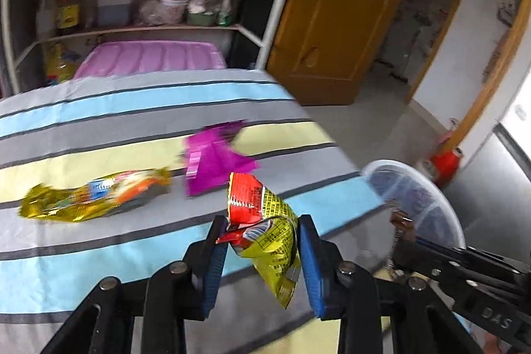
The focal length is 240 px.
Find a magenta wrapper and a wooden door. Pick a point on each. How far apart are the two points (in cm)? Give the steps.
Magenta wrapper: at (214, 163), depth: about 19.6 cm
Wooden door: at (343, 20), depth: about 106.0 cm
Difference in the image plane: about 87.0 cm
Depth difference = 106.0 - 19.6 = 86.4 cm
Straight-line distance = sqrt(difference in the image plane^2 + depth difference^2) = sqrt(87.0^2 + 86.4^2) = 122.6 cm
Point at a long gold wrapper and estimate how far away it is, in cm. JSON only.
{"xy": [93, 198], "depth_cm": 14.8}
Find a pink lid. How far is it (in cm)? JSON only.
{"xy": [148, 59], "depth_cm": 73.2}
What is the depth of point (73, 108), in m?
0.221
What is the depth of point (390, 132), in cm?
156.5
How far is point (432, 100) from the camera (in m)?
1.973
